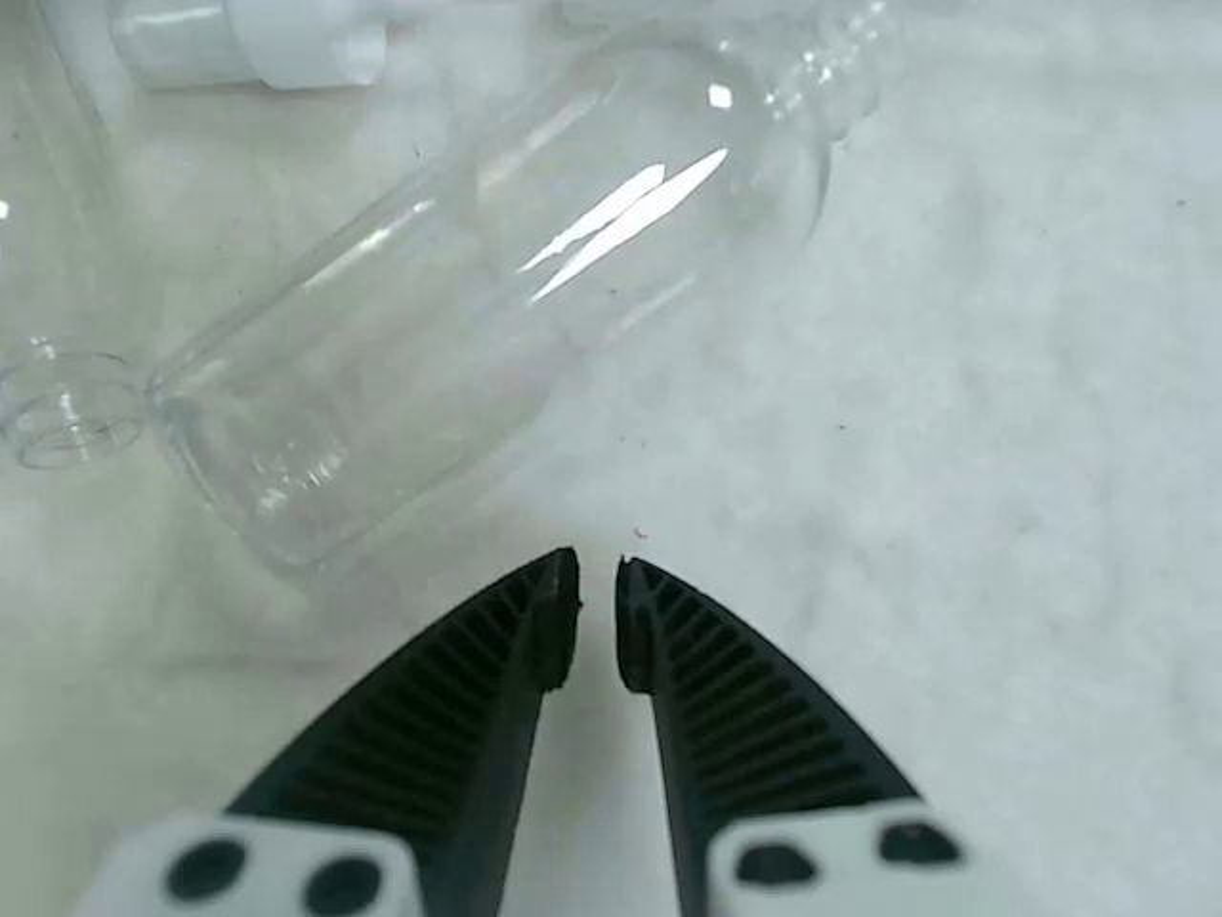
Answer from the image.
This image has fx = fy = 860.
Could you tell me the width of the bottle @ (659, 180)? ~2.1 in
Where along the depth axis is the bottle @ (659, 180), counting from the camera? ~7.5 in
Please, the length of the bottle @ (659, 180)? ~6.7 in
